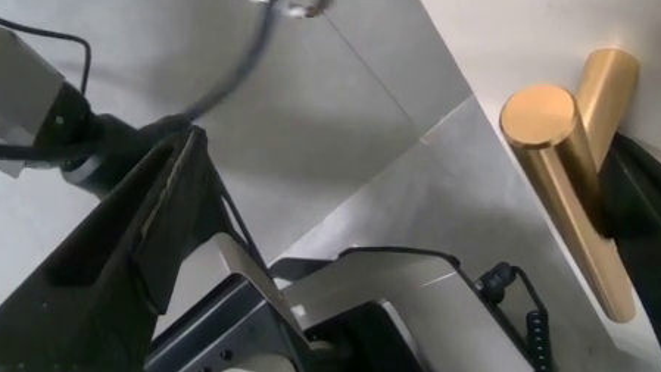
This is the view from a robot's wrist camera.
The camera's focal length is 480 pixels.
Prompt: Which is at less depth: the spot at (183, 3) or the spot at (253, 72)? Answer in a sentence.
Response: Out of the spot at (183, 3) and the spot at (253, 72), closest to the camera is the spot at (183, 3).

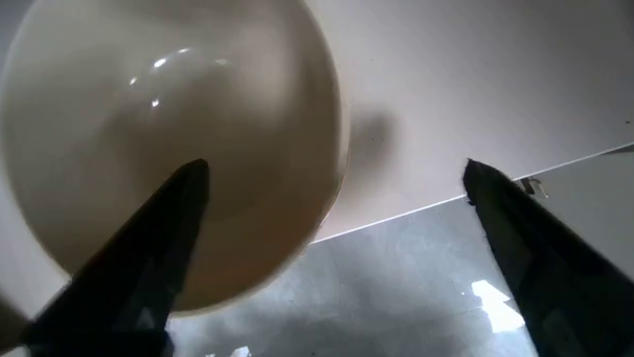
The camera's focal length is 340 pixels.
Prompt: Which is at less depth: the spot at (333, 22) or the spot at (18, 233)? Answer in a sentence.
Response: Out of the spot at (333, 22) and the spot at (18, 233), closest to the camera is the spot at (333, 22).

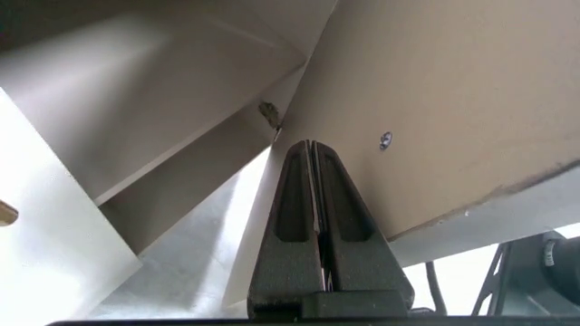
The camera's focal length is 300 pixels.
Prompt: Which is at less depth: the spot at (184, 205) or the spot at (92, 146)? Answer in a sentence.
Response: Out of the spot at (184, 205) and the spot at (92, 146), closest to the camera is the spot at (92, 146).

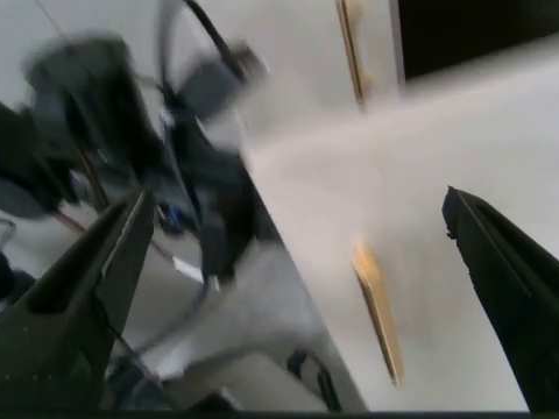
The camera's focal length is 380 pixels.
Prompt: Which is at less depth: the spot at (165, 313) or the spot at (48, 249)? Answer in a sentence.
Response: Out of the spot at (165, 313) and the spot at (48, 249), closest to the camera is the spot at (48, 249).

